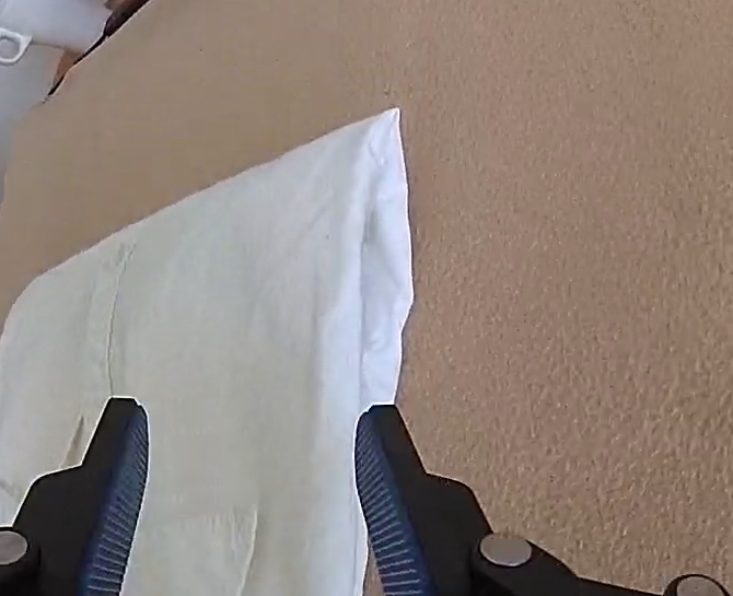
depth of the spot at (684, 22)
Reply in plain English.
Around 6.6in.
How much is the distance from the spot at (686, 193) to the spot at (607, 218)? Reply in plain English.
That's roughly 0.9in.
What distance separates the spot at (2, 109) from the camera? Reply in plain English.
Roughly 31.4in.
